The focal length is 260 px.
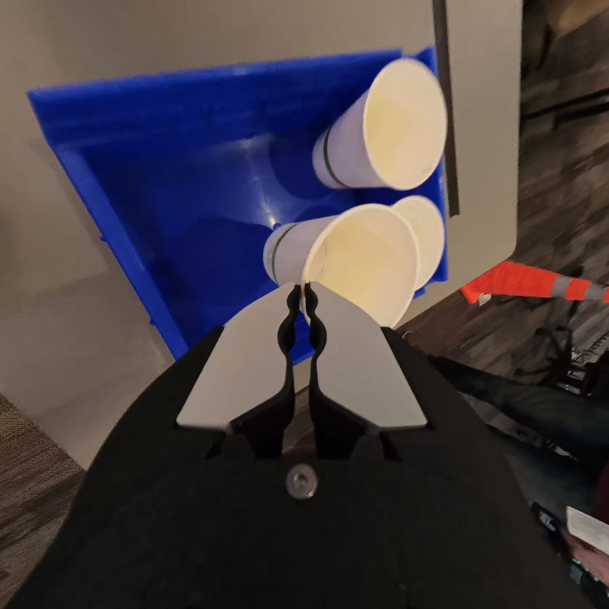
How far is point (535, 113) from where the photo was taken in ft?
4.332

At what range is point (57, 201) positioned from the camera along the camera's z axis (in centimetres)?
21.1

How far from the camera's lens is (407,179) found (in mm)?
231

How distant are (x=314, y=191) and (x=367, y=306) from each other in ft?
0.597

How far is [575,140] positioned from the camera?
1750mm

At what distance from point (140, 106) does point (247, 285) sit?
17.5 cm

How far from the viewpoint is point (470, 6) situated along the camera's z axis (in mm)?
332

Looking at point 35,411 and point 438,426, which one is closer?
point 438,426

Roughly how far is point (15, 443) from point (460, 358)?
2.301 m

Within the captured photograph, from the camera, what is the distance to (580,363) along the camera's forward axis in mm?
2526

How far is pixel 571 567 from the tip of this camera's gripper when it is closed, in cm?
366.0

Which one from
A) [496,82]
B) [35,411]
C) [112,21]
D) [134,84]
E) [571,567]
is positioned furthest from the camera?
[571,567]

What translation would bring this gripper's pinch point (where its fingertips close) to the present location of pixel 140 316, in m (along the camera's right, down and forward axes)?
(-0.165, 0.022, 0.115)

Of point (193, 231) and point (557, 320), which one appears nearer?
point (193, 231)

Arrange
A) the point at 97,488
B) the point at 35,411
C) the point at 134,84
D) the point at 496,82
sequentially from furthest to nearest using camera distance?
the point at 496,82, the point at 35,411, the point at 134,84, the point at 97,488

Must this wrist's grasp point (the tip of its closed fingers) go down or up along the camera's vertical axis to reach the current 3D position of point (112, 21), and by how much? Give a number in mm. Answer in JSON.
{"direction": "up", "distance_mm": 211}

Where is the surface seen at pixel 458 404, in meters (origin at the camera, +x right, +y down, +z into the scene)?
(0.041, 0.027, 0.068)

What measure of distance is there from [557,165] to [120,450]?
8.585ft

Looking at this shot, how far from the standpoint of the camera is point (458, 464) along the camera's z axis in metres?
0.056

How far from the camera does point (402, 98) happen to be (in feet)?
0.707

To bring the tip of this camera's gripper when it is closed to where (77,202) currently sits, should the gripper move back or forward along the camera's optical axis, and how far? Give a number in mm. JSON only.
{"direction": "forward", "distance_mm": 73}

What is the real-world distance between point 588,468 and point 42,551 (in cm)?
198.0

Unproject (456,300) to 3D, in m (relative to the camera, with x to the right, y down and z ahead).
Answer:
(0.979, -0.028, 1.645)

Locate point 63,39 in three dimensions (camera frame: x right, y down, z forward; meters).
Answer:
(-0.180, -0.198, 0.191)

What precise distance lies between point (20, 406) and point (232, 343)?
0.946 ft

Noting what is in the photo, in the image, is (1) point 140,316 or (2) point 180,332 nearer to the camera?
(2) point 180,332

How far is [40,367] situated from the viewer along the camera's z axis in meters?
0.233
